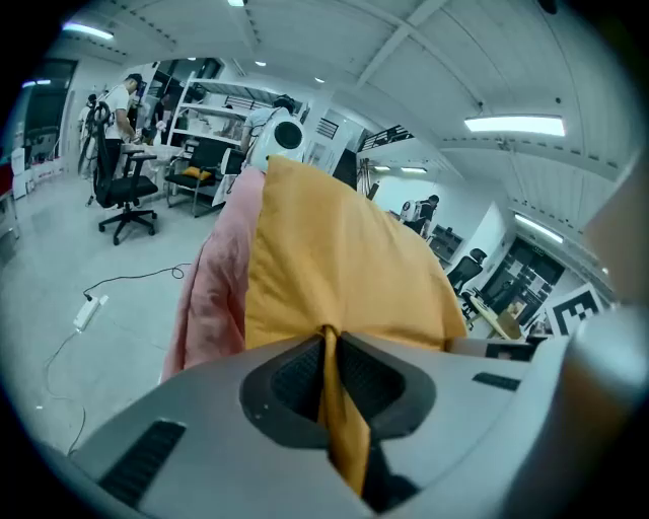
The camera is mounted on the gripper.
Would you say point (406,332) or point (466,202) is farther from the camera?
=> Point (466,202)
Distance of point (330,346) from the lens?
=> Approx. 0.3 feet
Compute the norm of the vector from point (322,124) to point (406,332).
=> Approx. 18.3 feet
Which is closest to the camera between point (442,168) and point (322,124)?
=> Point (442,168)
How far do you reckon point (330,346) is from point (466,202)?
=> Approx. 13.9 feet
Quick sanity check: point (319,137) more than 6 feet out from the camera?
=> Yes
How far are point (411,141) and point (319,137) from each other?
=> Approx. 8.6 feet
I'd like the distance from the camera to point (411,141).
=> Approx. 10.2 feet
